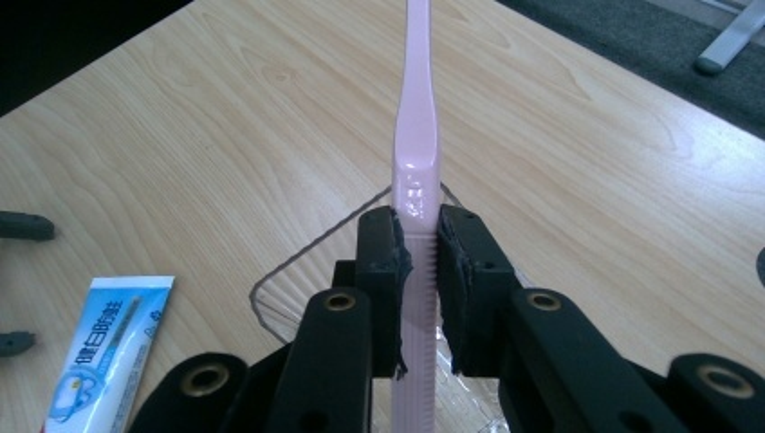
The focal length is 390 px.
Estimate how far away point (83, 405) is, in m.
0.220
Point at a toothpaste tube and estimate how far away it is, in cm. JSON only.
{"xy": [96, 386], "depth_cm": 22.5}
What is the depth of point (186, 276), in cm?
27.7
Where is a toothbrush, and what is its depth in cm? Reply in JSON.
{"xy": [426, 204], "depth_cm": 9.5}
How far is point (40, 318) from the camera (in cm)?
27.5
